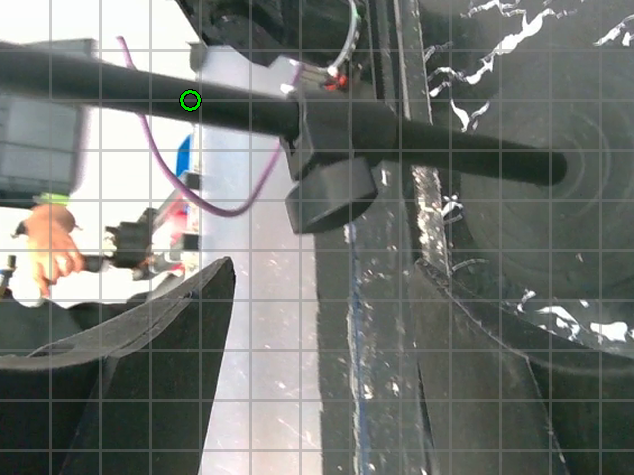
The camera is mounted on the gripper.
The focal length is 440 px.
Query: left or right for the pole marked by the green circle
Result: Left
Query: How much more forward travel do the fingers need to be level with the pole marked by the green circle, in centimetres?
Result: 1.3 centimetres
